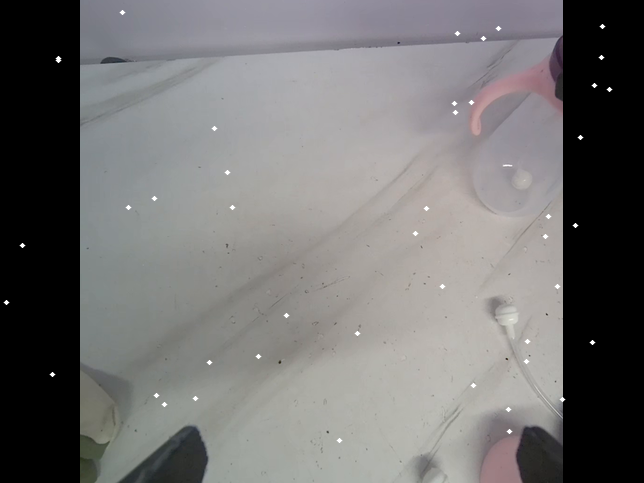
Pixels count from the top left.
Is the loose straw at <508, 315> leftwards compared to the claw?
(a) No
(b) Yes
a
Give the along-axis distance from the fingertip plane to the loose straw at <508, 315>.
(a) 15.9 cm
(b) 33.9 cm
a
